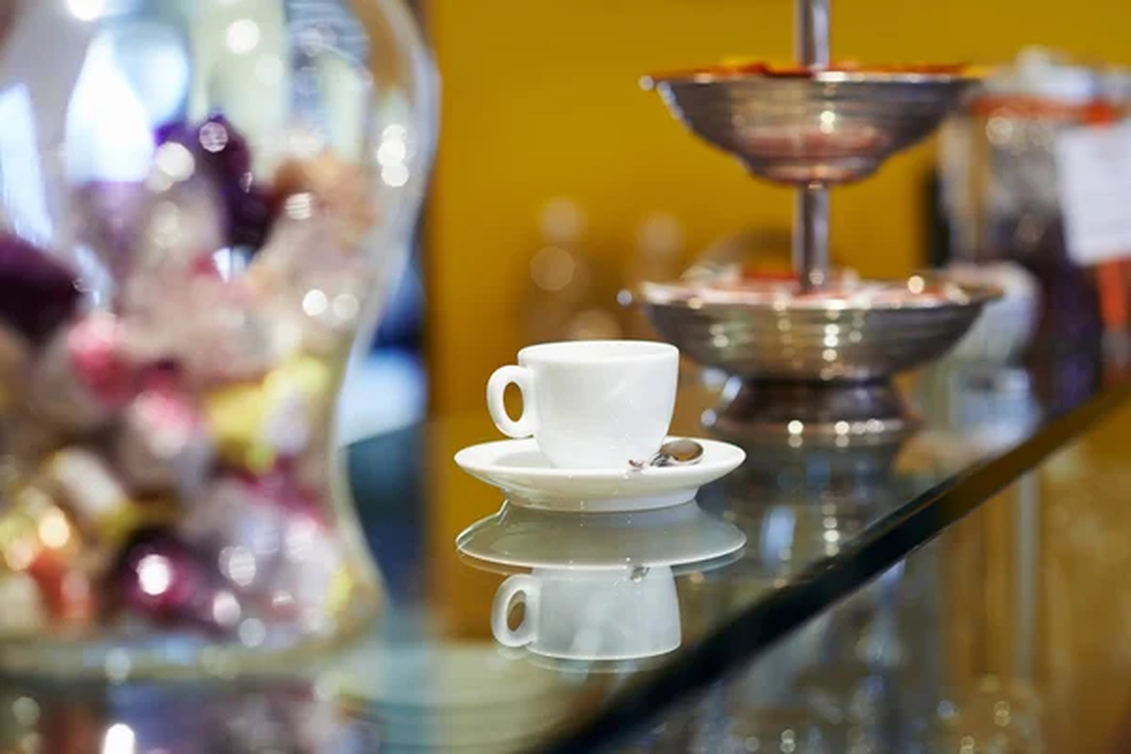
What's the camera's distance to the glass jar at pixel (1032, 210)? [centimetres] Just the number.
218.2

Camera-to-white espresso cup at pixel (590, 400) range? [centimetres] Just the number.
110.3

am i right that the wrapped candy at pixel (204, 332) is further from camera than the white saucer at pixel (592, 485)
No

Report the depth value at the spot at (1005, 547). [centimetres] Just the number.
150.4

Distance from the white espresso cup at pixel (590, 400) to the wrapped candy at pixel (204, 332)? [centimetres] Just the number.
22.7

